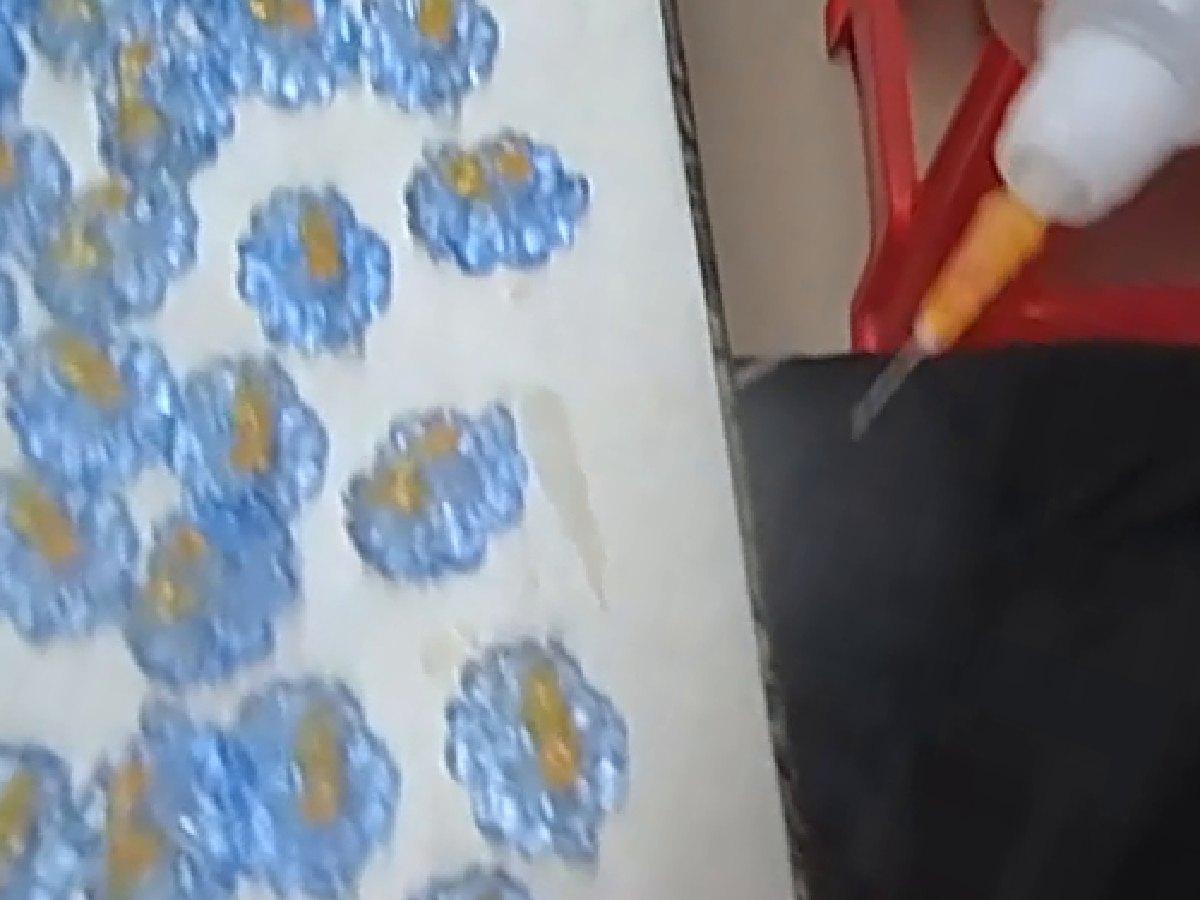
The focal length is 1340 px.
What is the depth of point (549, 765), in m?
0.244
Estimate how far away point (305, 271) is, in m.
0.284
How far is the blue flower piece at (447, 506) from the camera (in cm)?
26.7
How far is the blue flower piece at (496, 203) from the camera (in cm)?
29.3
